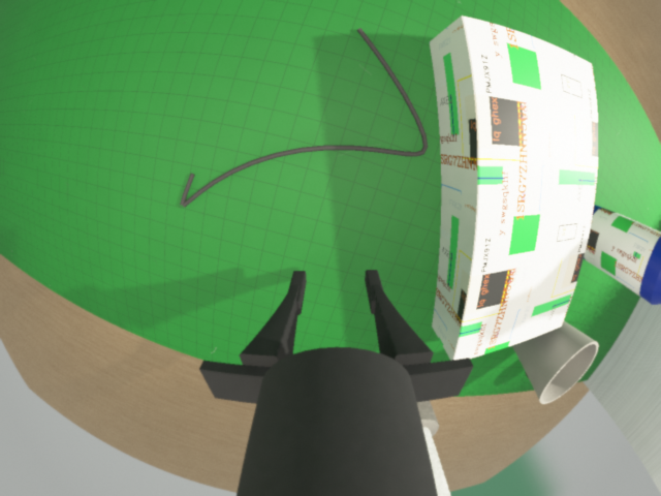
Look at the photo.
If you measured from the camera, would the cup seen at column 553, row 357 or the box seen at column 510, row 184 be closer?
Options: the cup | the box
the box

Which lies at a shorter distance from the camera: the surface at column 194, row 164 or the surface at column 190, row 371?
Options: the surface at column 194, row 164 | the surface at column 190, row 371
the surface at column 194, row 164

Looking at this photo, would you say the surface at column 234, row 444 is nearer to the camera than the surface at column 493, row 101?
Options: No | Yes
No

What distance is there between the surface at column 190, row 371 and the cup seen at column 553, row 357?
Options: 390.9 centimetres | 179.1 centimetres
179.1 centimetres

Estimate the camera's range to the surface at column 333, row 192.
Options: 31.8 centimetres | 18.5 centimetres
18.5 centimetres

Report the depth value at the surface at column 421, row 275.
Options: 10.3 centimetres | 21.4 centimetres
21.4 centimetres

